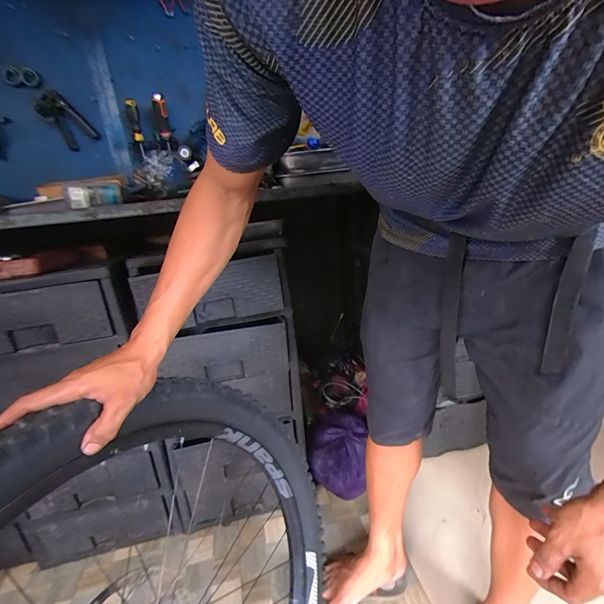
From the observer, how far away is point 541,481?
47.8 cm

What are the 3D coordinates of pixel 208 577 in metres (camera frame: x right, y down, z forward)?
(-0.229, 0.675, 0.824)

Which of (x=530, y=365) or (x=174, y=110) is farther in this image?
(x=174, y=110)

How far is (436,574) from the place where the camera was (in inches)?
31.02

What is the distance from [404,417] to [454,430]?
52.8 centimetres

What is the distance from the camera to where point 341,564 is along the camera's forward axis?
775 millimetres

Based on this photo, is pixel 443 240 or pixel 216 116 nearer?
pixel 216 116

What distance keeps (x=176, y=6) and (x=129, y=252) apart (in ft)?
2.31

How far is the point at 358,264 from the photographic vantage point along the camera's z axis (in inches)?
49.46

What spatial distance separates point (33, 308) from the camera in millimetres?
696

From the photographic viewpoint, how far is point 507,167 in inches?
8.88

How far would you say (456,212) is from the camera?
296mm

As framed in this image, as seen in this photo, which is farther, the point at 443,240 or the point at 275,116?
the point at 443,240

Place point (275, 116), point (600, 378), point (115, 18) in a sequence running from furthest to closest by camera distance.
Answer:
point (115, 18)
point (600, 378)
point (275, 116)

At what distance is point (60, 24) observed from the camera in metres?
0.89

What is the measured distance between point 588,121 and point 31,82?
1.24 meters

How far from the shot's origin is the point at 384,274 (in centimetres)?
56.8

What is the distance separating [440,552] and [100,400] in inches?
35.14

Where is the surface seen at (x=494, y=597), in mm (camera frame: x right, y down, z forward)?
(345, 531, 605)

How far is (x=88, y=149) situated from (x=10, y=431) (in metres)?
0.94

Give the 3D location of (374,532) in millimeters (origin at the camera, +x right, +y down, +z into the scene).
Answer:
(160, 507, 740)

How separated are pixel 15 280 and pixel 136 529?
2.330 ft

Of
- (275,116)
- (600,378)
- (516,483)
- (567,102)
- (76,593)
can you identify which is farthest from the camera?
(76,593)
